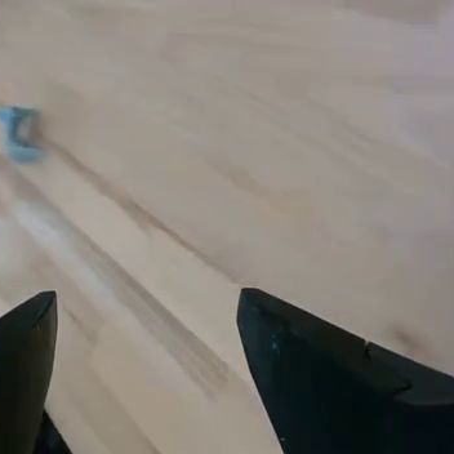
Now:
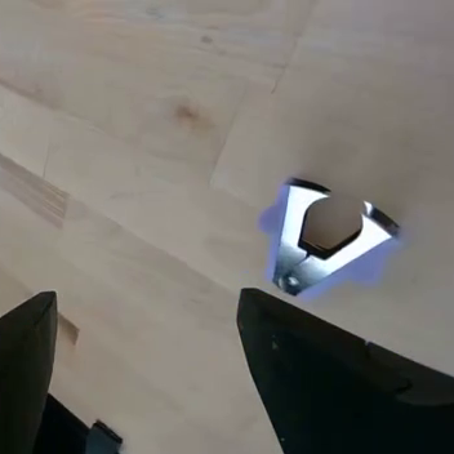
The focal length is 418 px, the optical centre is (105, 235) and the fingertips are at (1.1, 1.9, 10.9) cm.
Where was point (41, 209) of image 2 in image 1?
[195, 373]
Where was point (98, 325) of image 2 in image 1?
out of view
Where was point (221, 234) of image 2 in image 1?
out of view
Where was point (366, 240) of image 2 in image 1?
out of view
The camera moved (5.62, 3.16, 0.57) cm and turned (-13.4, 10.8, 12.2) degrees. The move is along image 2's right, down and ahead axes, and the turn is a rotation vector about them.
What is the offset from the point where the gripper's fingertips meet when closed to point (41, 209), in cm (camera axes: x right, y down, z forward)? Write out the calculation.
In image 1: (195, 373)
Lens distortion: small
With the camera's turn undone = (195, 373) rotated by (13.4, -10.8, -12.2) degrees = (128, 257)
Disparity in x = 128 - 41 = 87 px
Pixels from centre = 128 - 105 = 23 px
Depth = (focal length * move right - pixels from centre * move ahead) / disparity = (418 * 5.62 - 23 * 0.57) / 87 = (2349.16 - 13.11) / 87 = 2336.05 / 87 = 26.9 cm
Right of the camera = (x - centre x) * depth / focal length = (41 - 105) * 26.9 / 418 = -4.1 cm
Down from the camera = (y - centre y) * depth / focal length = (209 - 235) * 26.9 / 418 = -1.7 cm
From the fingertips = (right, down, depth) - fingertips = (-4.1, -1.7, 26.9) - (1.1, 1.9, 10.9) = (-5.2, -3.6, 16.0) cm
Between the fingers? no
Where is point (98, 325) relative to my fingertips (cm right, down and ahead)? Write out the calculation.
In image 1: out of view, so can't triangulate
Depth by eye: about 28.0 cm
Right of the camera = (x - centre x) * depth / focal length = (98 - 105) * 28.0 / 418 = -0.5 cm
Down from the camera = (y - centre y) * depth / focal length = (325 - 235) * 28.0 / 418 = 6.0 cm
From the fingertips = (right, down, depth) - fingertips = (-0.5, 6.0, 28.0) - (1.1, 1.9, 10.9) = (-1.6, 4.1, 17.1) cm
Between the fingers? no
